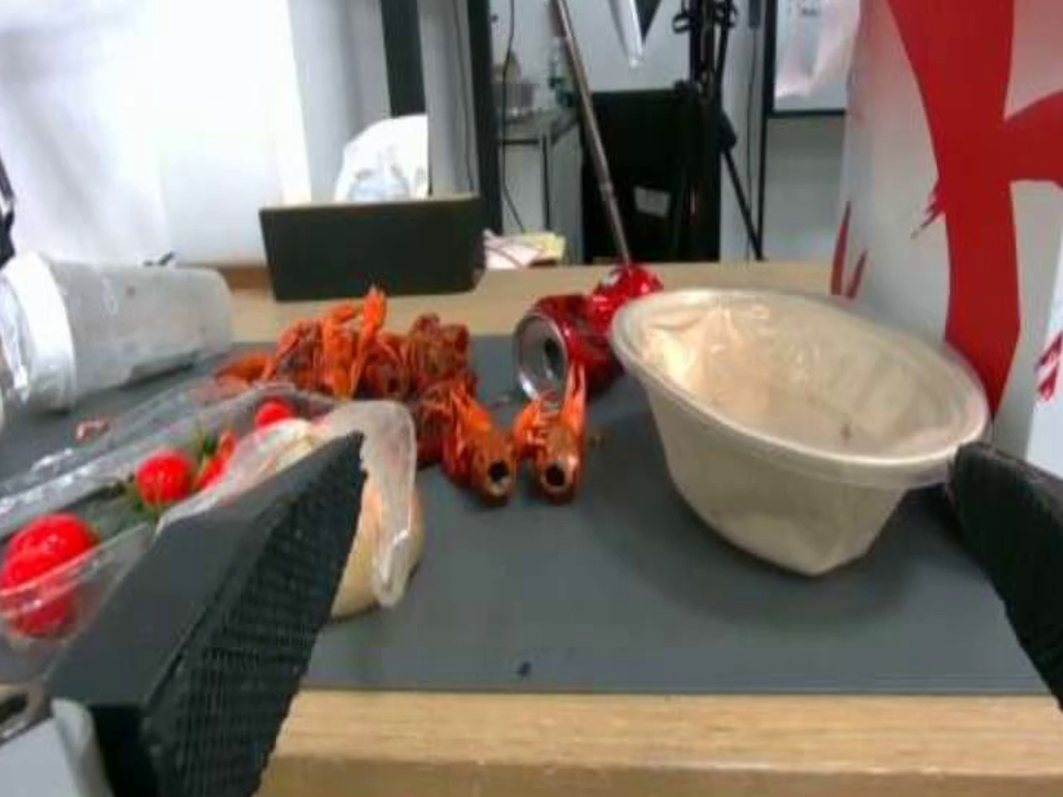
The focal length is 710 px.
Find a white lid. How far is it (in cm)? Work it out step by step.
Position in the image: (33, 319)
Opposite edges: (0, 341), (68, 324)
Size in pixels = sqrt((68 - 0)**2 + (341 - 324)**2) = 70 px
Actual size ~ 4.8 cm
Depth = focal length * actual size / size in pixels = 710 * 4.8 / 70 = 48.7 cm
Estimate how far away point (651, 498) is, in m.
0.400
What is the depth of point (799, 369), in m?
0.417
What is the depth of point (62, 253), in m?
0.910
